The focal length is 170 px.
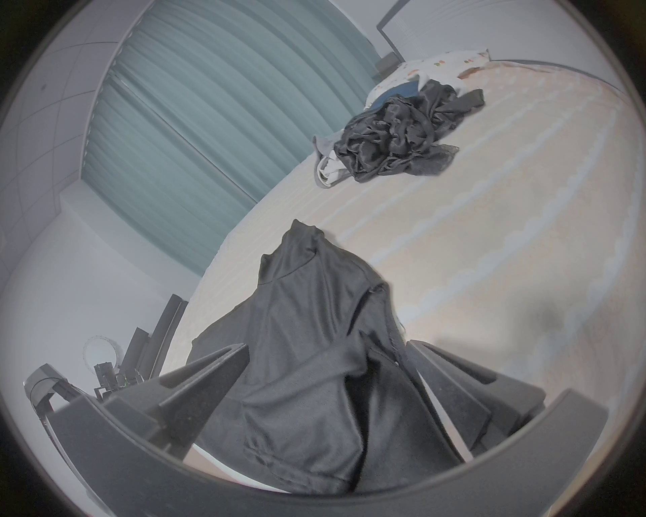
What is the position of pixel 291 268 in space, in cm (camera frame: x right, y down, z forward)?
(-5.3, 1.7, 29.1)

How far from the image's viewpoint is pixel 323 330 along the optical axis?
178 mm

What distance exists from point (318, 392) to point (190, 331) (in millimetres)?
731

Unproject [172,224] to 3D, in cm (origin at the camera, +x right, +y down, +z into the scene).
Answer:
(-186.4, -42.2, 171.5)

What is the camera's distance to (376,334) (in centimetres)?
14.0

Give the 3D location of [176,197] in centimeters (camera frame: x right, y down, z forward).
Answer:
(-162.3, -67.7, 150.4)

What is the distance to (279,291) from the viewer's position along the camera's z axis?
27.5 cm

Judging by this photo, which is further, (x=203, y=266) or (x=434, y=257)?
(x=203, y=266)

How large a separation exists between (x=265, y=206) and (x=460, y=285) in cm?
101.7

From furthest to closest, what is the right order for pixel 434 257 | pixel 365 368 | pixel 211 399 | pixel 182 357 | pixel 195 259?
pixel 195 259
pixel 182 357
pixel 434 257
pixel 365 368
pixel 211 399

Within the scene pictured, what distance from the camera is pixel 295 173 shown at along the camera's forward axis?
1.00 metres

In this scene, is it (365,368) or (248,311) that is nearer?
(365,368)

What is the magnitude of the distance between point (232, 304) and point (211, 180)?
1632 millimetres

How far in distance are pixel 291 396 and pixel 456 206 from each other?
0.26m

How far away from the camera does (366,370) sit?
0.12 m

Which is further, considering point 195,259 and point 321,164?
point 195,259

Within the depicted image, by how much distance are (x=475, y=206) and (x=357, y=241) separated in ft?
0.48

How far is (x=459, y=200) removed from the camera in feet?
0.51

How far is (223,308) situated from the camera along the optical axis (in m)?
0.45

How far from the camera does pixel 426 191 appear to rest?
0.20m

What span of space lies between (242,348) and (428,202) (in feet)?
0.76

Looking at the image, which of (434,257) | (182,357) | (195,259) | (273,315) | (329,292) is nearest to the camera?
(434,257)

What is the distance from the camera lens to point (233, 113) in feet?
3.59
